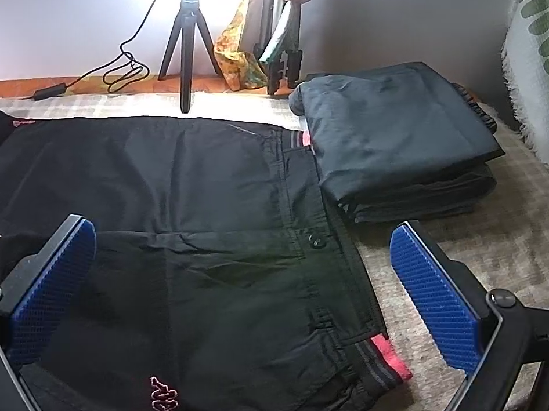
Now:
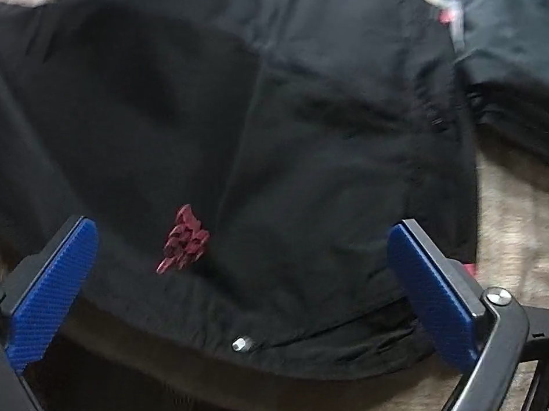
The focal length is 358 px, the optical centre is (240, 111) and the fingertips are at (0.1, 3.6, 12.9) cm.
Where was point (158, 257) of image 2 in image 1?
out of view
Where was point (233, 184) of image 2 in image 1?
[177, 351]
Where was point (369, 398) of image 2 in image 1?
out of view
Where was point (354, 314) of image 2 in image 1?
[299, 402]
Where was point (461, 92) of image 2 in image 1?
[331, 206]
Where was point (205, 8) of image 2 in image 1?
[107, 215]
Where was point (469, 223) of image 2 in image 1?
[368, 305]
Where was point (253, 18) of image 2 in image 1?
[147, 212]
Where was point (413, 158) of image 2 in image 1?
[304, 280]
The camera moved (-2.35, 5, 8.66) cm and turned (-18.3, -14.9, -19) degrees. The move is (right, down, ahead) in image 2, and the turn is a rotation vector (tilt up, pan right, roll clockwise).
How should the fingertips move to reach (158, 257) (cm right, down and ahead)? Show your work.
Same point in image 1: out of view, so can't triangulate
Depth: about 18.3 cm
Right of the camera: about -4.5 cm
Down from the camera: about 8.1 cm
From the fingertips = (right, down, depth) - fingertips = (-4.5, 8.1, 18.3) - (0.1, 3.6, 12.9) = (-4.6, 4.5, 5.4) cm
If I closed now, would that point be between the fingertips? no
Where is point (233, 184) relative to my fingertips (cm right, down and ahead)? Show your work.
Same point in image 1: (177, 351)
Lens distortion: too large to triangulate
Depth: about 21.4 cm
Right of the camera = (x - centre x) * depth / focal length = (233 - 240) * 21.4 / 358 = -0.4 cm
Down from the camera = (y - centre y) * depth / focal length = (184 - 111) * 21.4 / 358 = 4.4 cm
From the fingertips = (right, down, depth) - fingertips = (-0.4, 4.4, 21.4) - (0.1, 3.6, 12.9) = (-0.5, 0.8, 8.5) cm
If I closed now, would that point be between the fingertips? no
